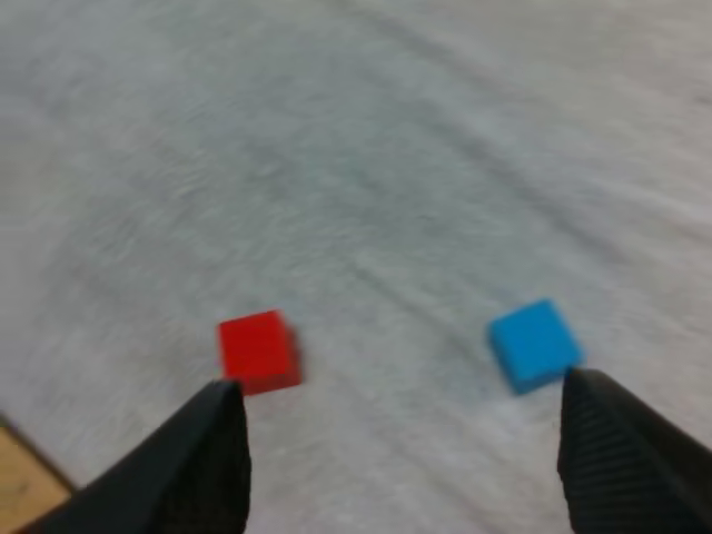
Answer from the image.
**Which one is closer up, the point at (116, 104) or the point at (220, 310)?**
the point at (220, 310)

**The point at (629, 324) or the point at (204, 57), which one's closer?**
the point at (629, 324)

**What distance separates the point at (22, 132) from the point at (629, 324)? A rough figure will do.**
~0.46 m

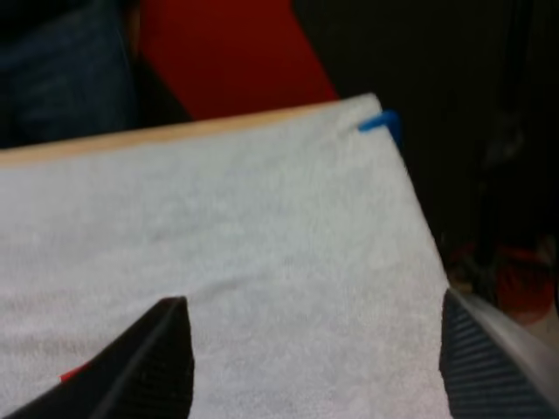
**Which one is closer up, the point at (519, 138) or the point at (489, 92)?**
the point at (519, 138)

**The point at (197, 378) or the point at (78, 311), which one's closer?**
the point at (197, 378)

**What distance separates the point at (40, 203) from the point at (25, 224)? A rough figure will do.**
~0.04 m

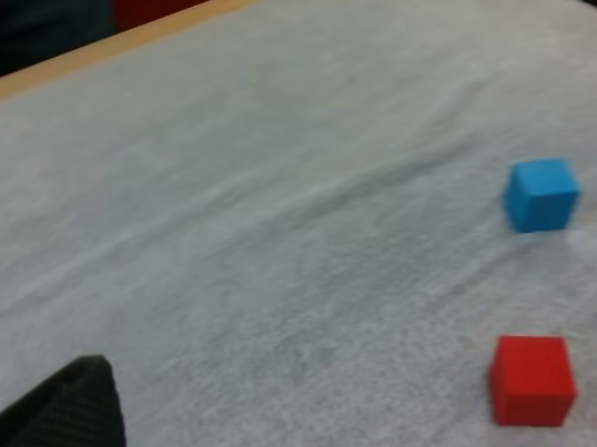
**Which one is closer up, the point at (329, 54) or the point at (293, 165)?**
the point at (293, 165)

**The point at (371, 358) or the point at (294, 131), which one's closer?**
the point at (371, 358)

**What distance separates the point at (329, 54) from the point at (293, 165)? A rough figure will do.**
~0.19 m

